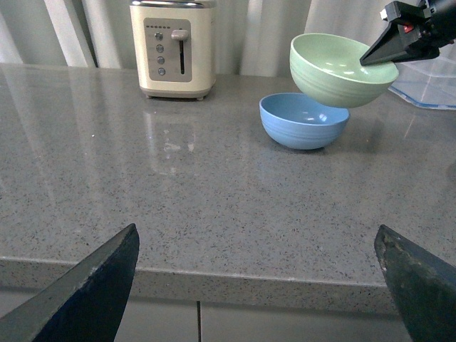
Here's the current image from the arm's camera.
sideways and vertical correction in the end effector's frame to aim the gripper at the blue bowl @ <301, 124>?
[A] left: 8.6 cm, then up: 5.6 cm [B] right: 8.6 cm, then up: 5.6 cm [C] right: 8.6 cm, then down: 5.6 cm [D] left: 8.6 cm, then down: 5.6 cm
C
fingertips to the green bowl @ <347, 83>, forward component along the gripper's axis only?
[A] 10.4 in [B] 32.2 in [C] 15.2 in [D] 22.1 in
A
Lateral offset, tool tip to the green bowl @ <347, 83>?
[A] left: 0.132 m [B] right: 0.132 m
B
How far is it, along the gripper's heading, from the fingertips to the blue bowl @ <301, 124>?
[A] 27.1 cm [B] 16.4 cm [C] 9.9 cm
A
